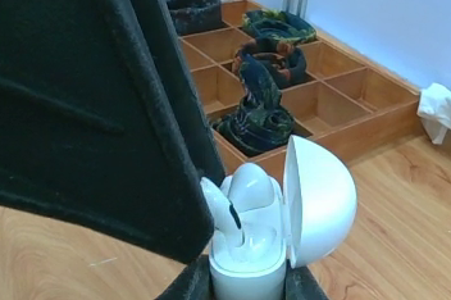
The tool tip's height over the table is 7.7 inches.
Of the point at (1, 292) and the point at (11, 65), the point at (1, 292) is lower.
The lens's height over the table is 12.1 inches.
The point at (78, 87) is 10.1 inches above the table.
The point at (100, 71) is 10.2 inches above the table.
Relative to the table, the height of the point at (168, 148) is 9.6 inches.
